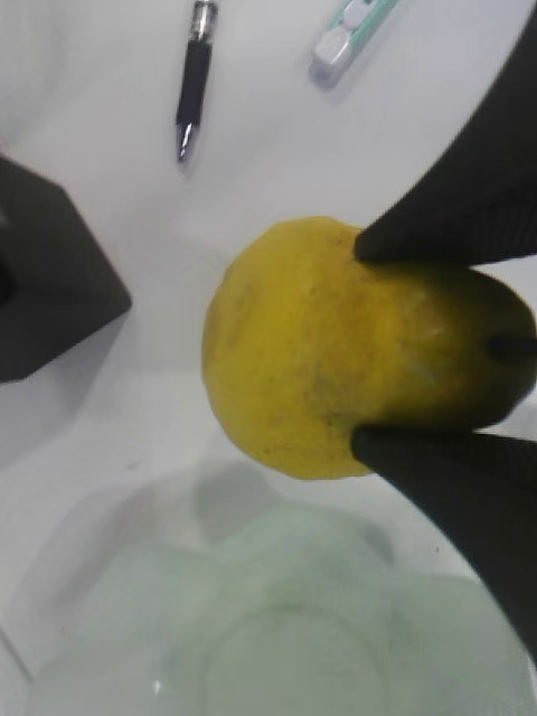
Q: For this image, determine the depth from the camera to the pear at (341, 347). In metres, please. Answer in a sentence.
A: I'd estimate 0.105m.
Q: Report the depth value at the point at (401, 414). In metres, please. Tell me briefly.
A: Estimated at 0.104m.
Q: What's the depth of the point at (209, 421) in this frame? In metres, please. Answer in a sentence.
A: I'd say 0.269m.
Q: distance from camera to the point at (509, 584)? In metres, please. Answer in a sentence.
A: That's 0.067m.
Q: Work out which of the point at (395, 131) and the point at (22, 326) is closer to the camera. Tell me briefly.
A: The point at (22, 326).
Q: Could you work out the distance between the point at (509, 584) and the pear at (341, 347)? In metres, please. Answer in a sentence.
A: My estimate is 0.050m.
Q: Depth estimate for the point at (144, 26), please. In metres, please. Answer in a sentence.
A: I'd estimate 0.266m.
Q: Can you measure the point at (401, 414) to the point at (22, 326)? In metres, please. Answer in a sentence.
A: It comes to 0.160m.
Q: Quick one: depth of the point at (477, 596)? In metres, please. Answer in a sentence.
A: The camera is 0.257m from the point at (477, 596).
